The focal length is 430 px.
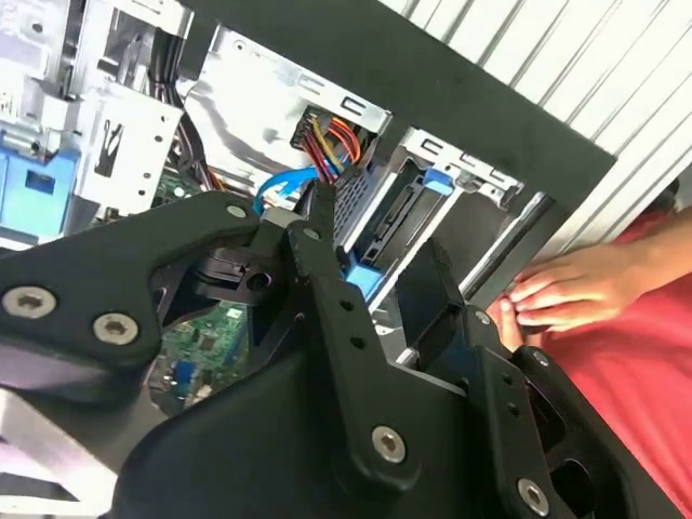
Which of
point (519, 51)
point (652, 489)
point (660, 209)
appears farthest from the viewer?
point (660, 209)

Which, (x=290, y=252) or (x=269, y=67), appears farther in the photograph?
(x=269, y=67)

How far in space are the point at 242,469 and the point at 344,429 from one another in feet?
0.05

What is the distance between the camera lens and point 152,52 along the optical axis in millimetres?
196

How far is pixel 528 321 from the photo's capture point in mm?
504

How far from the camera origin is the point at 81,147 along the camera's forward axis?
0.19 m

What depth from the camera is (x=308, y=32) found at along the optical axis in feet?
0.57

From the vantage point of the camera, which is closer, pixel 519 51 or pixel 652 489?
pixel 652 489

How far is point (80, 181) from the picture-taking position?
202mm

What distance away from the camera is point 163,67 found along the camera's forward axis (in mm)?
199

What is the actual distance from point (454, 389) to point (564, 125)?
0.602 feet

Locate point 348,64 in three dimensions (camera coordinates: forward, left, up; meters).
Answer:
(0.183, -0.002, 0.083)

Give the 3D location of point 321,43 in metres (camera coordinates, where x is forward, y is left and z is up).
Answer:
(0.177, 0.009, 0.089)

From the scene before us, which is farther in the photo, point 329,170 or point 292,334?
point 329,170

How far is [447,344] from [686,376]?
2.194ft

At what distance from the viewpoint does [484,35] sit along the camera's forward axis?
0.36 metres

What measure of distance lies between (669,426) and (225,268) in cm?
73.4

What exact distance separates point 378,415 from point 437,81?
169 millimetres

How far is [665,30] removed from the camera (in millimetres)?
380

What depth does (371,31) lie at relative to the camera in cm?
17.7

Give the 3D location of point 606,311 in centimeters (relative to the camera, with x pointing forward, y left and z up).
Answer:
(46.8, -28.8, -6.0)

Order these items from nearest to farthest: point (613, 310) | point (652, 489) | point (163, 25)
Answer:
point (652, 489) < point (163, 25) < point (613, 310)
